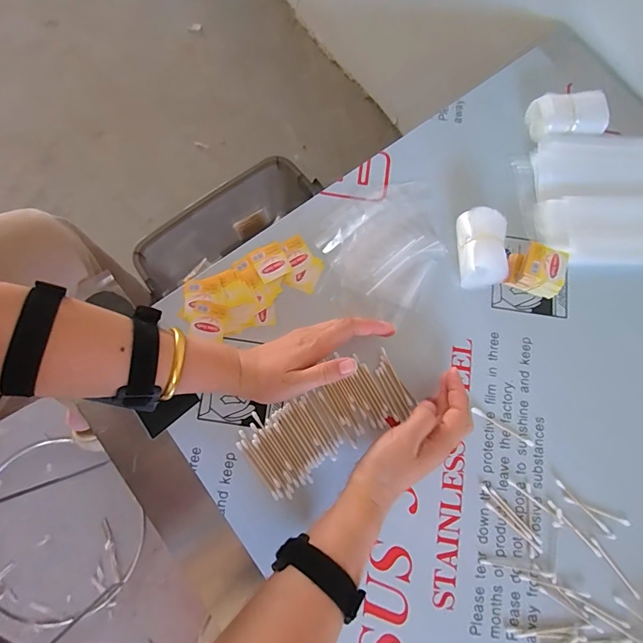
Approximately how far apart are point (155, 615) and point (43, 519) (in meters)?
0.296

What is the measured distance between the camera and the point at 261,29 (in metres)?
1.025

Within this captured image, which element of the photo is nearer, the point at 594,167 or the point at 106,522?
the point at 594,167

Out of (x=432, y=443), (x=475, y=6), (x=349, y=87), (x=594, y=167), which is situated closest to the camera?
(x=432, y=443)

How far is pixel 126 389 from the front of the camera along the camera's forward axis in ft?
1.094

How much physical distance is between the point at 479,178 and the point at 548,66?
184 mm

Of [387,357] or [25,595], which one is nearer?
[387,357]

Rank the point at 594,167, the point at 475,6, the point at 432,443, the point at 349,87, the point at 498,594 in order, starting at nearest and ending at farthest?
the point at 432,443 → the point at 498,594 → the point at 594,167 → the point at 475,6 → the point at 349,87

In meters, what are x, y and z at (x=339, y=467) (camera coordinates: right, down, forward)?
(0.019, 0.155, 0.423)

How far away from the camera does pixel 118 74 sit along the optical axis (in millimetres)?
983

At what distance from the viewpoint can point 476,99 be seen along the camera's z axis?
0.512m

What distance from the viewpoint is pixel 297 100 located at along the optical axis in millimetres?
1012

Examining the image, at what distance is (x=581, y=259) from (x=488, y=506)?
0.987ft

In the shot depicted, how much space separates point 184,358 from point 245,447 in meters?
0.131

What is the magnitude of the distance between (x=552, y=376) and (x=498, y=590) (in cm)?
23.1

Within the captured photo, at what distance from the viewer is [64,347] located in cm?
29.3

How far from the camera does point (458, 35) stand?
2.592 feet

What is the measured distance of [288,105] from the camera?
1.014 meters

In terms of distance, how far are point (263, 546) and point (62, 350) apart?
0.880 ft

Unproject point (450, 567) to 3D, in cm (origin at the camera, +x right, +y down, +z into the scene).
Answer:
(13.2, 25.2, 40.9)

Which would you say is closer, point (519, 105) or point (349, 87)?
point (519, 105)

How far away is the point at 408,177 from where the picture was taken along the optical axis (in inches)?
19.45

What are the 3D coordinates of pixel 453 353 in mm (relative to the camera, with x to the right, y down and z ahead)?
(149, 36, 452)
